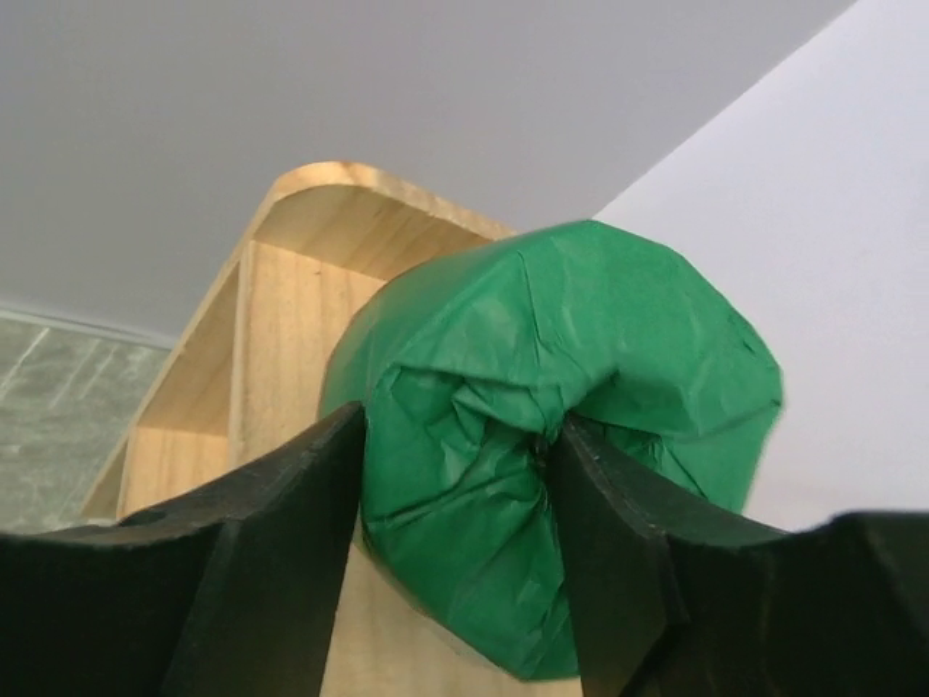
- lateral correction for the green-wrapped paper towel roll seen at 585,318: right
